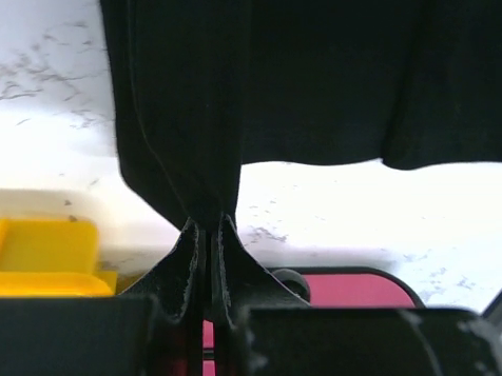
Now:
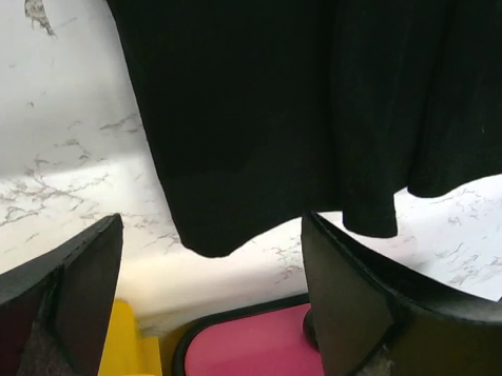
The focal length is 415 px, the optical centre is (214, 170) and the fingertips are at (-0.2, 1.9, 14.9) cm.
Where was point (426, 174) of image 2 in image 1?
[400, 144]
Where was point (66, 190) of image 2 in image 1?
[65, 76]
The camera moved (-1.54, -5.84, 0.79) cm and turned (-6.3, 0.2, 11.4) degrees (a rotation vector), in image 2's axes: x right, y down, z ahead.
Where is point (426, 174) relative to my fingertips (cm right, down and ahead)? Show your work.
Same point in image 1: (400, 144)
Lens distortion: small
Without the rotation = (400, 144) rotated by (6.3, -0.2, -11.4) degrees = (388, 61)
Shift in y = 61 - 174 = -113 px
Pixels from centre = 61 - 170 = -109 px
Depth = (focal length * move down - pixels from centre * move ahead) / shift = (415 * (-5.84) - (-109) * 0.79) / (-113) = (-2423.6 - (-86.11)) / (-113) = -2337.49 / (-113) = 20.7 cm
Right of the camera = (x - centre x) * depth / focal length = (426 - 214) * 20.7 / 415 = 10.6 cm
Down from the camera = (y - centre y) * depth / focal length = (174 - 170) * 20.7 / 415 = 0.2 cm
From the fingertips = (right, down, depth) - fingertips = (10.6, 0.2, 20.7) - (-0.2, 1.9, 14.9) = (10.8, -1.7, 5.8) cm
Between the fingers? no
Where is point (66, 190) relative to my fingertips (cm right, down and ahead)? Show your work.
Same point in image 1: (65, 76)
Lens distortion: small
Without the rotation = (65, 76) rotated by (6.3, -0.2, -11.4) degrees = (39, 60)
Shift in y = 60 - 190 = -130 px
Pixels from centre = 60 - 170 = -110 px
Depth = (focal length * move down - pixels from centre * move ahead) / shift = (415 * (-5.84) - (-110) * 0.79) / (-130) = (-2423.6 - (-86.9)) / (-130) = -2336.7 / (-130) = 18.0 cm
Right of the camera = (x - centre x) * depth / focal length = (66 - 214) * 18.0 / 415 = -6.4 cm
Down from the camera = (y - centre y) * depth / focal length = (190 - 170) * 18.0 / 415 = 0.9 cm
From the fingertips = (right, down, depth) - fingertips = (-6.4, 0.9, 18.0) - (-0.2, 1.9, 14.9) = (-6.2, -1.0, 3.1) cm
Between the fingers? no
